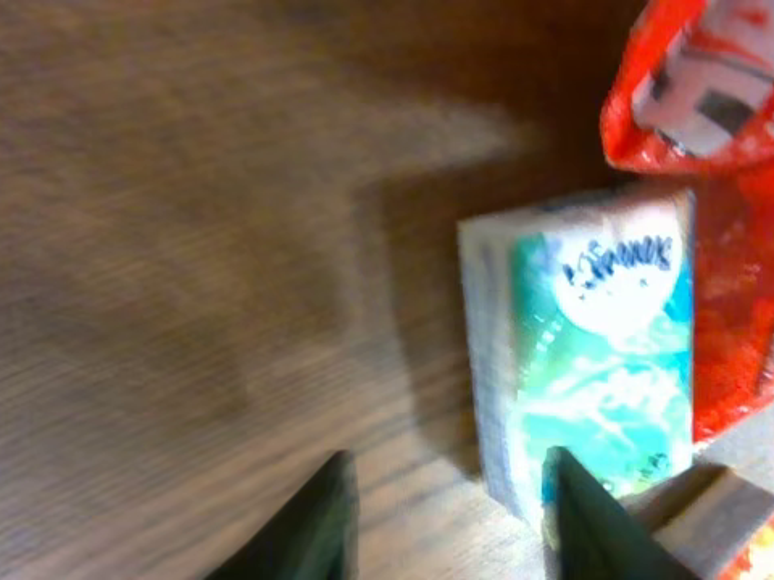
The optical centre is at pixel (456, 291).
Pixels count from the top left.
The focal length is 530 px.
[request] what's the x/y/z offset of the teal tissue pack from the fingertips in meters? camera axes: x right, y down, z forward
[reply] [0.025, -0.039, 0.007]
